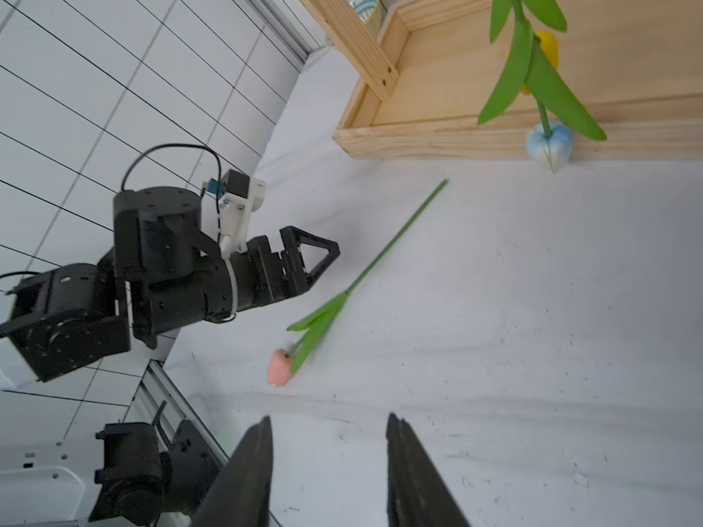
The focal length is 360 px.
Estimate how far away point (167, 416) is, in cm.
61.3
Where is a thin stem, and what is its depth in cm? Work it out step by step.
Pixel: (443, 183)
Endpoints: (346, 293), (447, 179)
Size in the image = sqrt((447 - 346)^2 + (293 - 179)^2) = 152 px
True size ≈ 18.1 cm
Depth = focal length * true size / size in the image = 360 * 18.1 / 152 = 42.9 cm
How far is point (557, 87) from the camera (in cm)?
24.7
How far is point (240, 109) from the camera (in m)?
0.80
